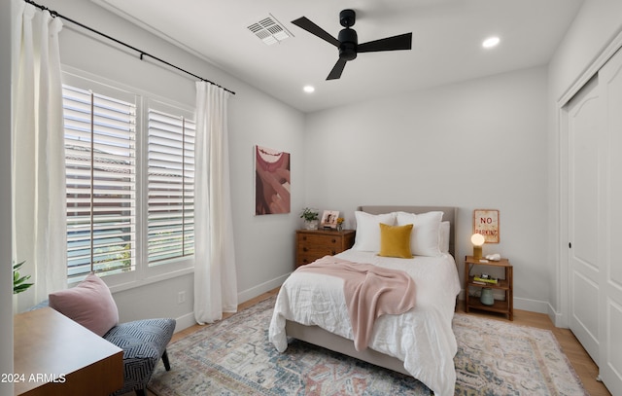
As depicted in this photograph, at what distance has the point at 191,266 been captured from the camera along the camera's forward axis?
9.57 feet

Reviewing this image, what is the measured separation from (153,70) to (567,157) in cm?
404

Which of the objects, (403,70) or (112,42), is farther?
(403,70)

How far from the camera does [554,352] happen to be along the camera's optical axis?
2311mm

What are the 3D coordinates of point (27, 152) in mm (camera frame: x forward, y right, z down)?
(1741, -1786, -288)

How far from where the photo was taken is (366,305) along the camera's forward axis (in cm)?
198

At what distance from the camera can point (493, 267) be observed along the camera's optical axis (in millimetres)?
3355

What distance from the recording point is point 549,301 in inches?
121

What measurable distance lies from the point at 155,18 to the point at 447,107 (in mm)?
3409

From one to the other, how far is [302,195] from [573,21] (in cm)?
367

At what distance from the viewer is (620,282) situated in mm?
1708

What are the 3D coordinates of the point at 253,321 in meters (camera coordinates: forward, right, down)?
(2.95, -0.62, 1.32)

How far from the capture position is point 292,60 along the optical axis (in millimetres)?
3053

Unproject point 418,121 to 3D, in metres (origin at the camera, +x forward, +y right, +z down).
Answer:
(3.85, 1.50, -1.07)

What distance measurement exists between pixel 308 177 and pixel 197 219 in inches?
89.4

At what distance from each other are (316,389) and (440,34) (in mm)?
3124

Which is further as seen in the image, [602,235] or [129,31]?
[129,31]

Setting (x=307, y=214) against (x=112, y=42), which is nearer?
(x=112, y=42)

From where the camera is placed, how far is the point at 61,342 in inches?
42.6

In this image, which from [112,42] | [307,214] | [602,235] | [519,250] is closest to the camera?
[602,235]

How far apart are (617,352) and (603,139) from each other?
1395 millimetres

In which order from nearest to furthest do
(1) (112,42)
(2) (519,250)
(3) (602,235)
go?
1. (3) (602,235)
2. (1) (112,42)
3. (2) (519,250)

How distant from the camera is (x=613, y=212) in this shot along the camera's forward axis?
1785 millimetres
